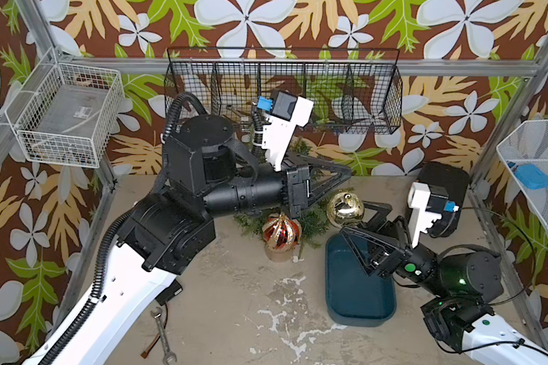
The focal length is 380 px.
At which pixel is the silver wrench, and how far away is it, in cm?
(156, 312), 93.9 cm
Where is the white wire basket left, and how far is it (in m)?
(68, 114), 0.874 m
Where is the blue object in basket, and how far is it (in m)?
(531, 174), 0.880 m
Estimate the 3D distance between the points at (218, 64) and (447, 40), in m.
0.554
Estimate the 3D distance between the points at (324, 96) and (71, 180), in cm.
73.1
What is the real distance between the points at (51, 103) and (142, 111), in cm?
23.7
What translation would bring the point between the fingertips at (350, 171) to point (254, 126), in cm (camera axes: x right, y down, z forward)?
-12.4, -4.8, -5.1
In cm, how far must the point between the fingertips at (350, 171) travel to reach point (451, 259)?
19.9
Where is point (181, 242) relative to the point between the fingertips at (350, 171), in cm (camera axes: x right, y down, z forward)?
-19.9, 8.7, -9.8
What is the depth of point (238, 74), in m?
0.950
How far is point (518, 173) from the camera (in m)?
0.886
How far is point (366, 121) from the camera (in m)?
1.113
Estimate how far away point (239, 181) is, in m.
0.451
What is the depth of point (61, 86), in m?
0.941
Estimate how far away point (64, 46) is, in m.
0.929
